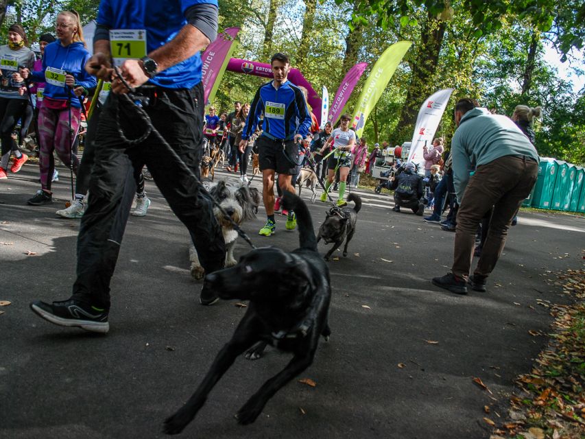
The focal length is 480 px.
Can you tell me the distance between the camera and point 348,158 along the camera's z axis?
12.7 metres

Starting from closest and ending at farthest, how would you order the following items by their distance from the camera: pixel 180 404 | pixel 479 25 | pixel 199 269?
pixel 180 404 → pixel 199 269 → pixel 479 25

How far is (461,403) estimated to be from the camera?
2827mm

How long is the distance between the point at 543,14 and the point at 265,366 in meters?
6.40

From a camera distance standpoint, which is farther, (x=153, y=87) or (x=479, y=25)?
(x=479, y=25)

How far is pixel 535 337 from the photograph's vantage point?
4200 mm

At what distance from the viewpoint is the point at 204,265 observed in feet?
11.3

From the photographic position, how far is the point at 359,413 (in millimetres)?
2541

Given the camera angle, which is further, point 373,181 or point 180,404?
point 373,181

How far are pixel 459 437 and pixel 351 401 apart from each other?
1.89 feet

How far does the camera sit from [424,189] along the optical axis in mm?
14293

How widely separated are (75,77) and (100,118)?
3.89m

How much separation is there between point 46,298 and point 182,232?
117 inches

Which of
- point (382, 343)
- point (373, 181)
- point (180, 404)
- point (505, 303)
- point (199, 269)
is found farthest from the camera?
point (373, 181)

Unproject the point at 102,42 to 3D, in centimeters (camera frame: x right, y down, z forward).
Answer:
(-117, -109, 296)

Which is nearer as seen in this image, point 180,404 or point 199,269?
point 180,404

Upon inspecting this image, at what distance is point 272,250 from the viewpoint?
2247mm

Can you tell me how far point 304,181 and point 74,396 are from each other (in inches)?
475

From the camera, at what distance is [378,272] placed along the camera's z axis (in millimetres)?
5725

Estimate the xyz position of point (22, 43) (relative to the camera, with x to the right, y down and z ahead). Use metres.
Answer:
(-4.51, -2.94, 8.03)

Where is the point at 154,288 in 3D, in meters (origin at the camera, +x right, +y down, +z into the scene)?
(-1.15, 0.58, 4.01)

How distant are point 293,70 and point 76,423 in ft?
62.6

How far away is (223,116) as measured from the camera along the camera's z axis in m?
18.3
